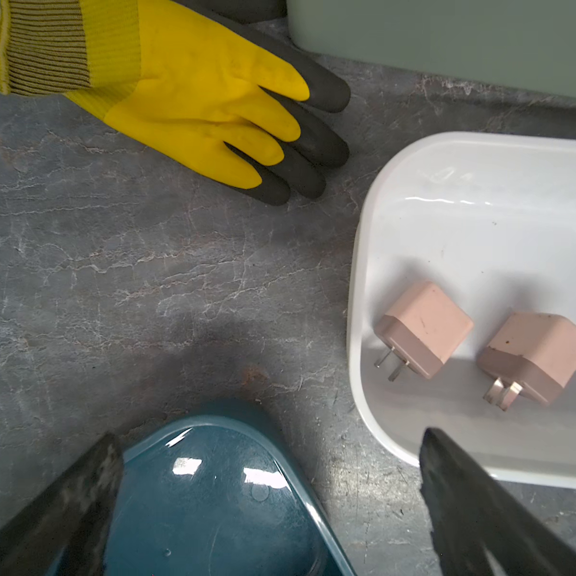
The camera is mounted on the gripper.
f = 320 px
The Euclidean distance from the gripper fingertips to the pinkish-tan plug near column 535, row 353 is 17.9 cm.
